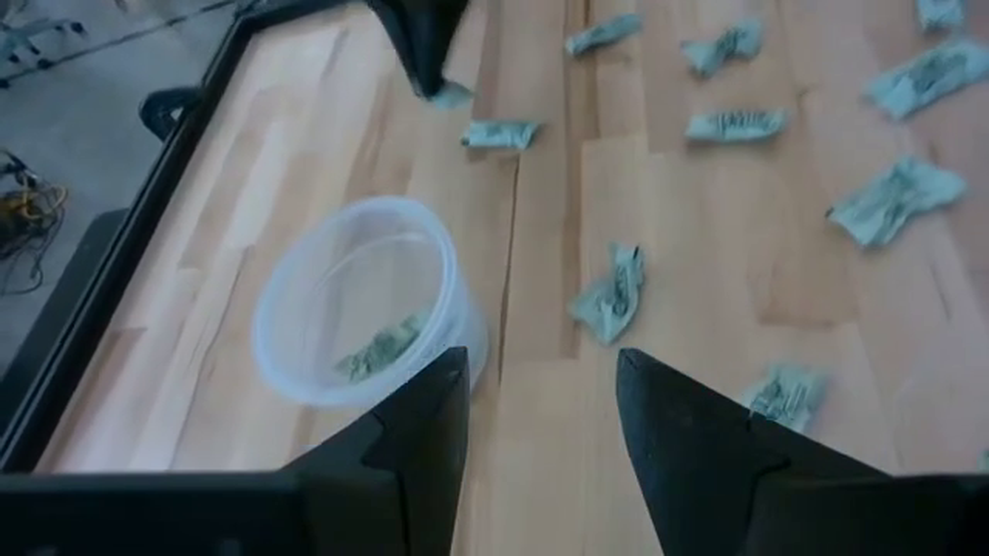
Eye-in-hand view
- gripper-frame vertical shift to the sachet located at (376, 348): down 7.3 centimetres
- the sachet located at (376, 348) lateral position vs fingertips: left 7.8 centimetres
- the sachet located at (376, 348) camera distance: 27.7 centimetres
